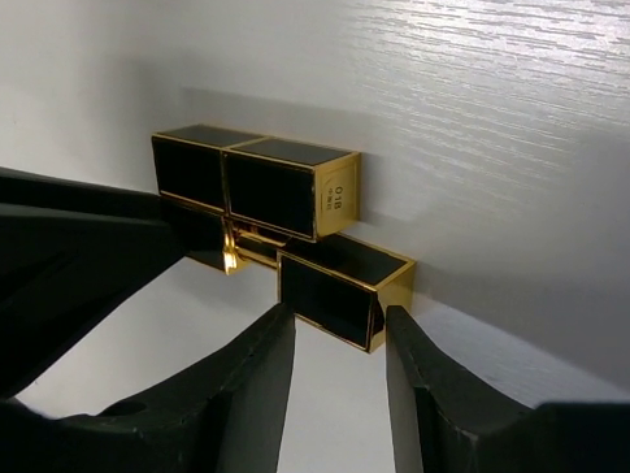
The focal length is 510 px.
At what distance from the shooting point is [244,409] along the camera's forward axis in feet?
0.305

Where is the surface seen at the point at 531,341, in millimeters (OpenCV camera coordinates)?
(60, 29, 135)

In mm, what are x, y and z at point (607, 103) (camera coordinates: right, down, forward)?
(64, -29, 106)

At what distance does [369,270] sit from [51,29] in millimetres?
196

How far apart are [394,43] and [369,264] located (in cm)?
6.2

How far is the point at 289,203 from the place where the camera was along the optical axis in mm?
150

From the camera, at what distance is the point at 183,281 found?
24.1 cm

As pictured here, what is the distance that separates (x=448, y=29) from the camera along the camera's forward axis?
12.4cm

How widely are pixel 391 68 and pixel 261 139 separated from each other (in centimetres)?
5.2

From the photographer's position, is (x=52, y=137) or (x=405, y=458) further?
(x=52, y=137)

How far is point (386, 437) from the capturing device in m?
0.185

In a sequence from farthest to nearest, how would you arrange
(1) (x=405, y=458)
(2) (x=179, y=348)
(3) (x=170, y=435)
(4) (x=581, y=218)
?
(2) (x=179, y=348), (4) (x=581, y=218), (1) (x=405, y=458), (3) (x=170, y=435)

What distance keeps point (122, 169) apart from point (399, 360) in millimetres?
183

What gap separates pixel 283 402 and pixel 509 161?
86mm

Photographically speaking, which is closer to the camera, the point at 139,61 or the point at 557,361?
the point at 557,361

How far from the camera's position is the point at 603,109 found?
10.7 centimetres

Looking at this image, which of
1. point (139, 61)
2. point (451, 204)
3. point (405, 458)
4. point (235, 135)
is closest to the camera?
point (405, 458)

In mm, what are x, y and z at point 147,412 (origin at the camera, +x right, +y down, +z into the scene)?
(-23, 25, 73)

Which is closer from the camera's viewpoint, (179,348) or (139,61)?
(139,61)

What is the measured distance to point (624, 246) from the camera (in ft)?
0.369

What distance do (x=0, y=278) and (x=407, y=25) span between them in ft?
0.453

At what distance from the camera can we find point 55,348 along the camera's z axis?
168mm

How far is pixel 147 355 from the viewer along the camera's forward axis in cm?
29.0
